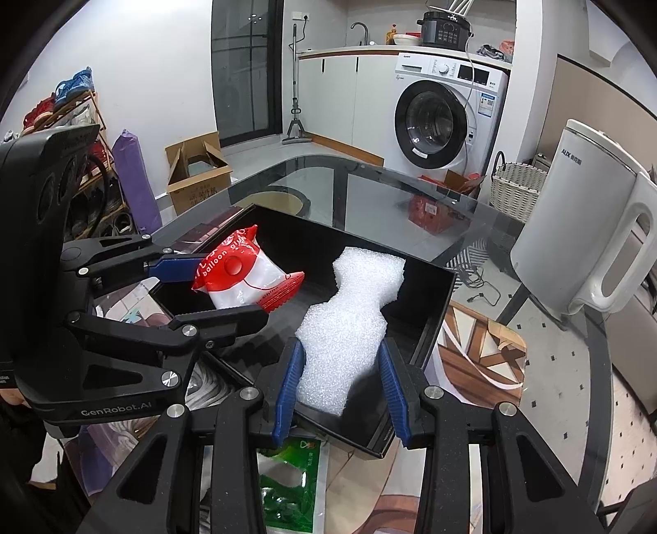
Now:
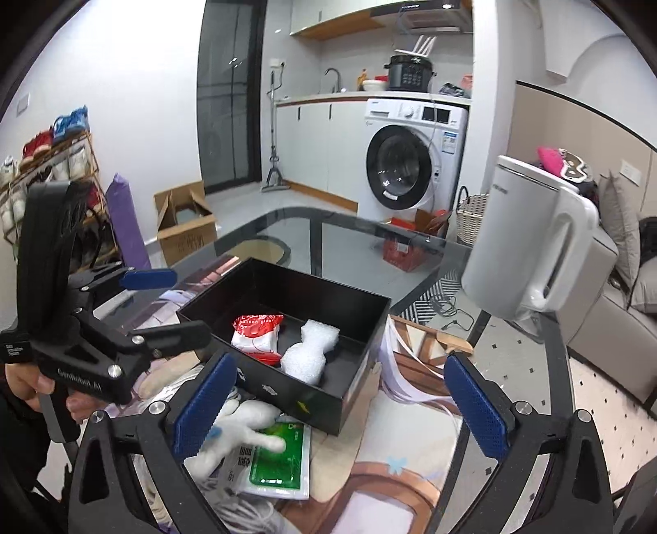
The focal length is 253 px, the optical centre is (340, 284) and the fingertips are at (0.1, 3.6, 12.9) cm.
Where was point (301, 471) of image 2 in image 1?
[315, 505]
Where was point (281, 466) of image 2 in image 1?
[291, 498]
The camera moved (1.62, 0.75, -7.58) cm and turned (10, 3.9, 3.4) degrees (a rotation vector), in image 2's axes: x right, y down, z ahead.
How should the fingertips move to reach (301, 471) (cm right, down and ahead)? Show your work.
Same point in image 1: (315, 505)
Lens distortion: too large to triangulate
Depth ≈ 15.6 cm
Right of the camera ≈ -3.0 cm
Down from the camera ≈ 14.6 cm
From the fingertips = (right, down, depth) - fingertips = (-3.0, 14.6, 15.6) - (0.1, 3.6, 12.9) = (-3.1, 11.0, 2.7) cm
Is that point where the fingertips would close? no
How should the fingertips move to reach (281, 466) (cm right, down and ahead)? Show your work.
Same point in image 1: (291, 498)
Lens distortion: too large to triangulate
Depth ≈ 15.8 cm
Right of the camera ≈ -4.7 cm
Down from the camera ≈ 14.4 cm
From the fingertips = (right, down, depth) - fingertips = (-4.7, 14.4, 15.8) - (0.1, 3.6, 12.9) = (-4.8, 10.8, 2.9) cm
Is that point where the fingertips would close? no
